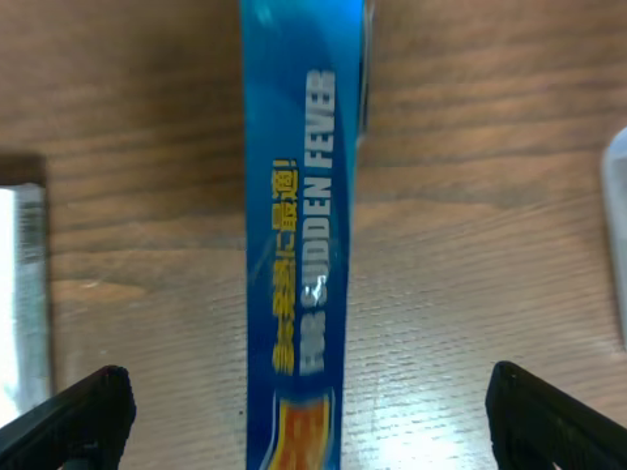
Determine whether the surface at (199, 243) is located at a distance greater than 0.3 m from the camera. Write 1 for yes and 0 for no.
0
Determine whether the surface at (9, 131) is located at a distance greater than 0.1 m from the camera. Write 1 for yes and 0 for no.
1
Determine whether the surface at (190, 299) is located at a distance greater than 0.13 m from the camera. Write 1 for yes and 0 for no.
1
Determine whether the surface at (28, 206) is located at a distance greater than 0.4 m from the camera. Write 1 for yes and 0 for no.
0
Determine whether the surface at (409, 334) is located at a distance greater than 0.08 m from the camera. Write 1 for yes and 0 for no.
1
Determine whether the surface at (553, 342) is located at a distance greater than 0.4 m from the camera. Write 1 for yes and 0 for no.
0
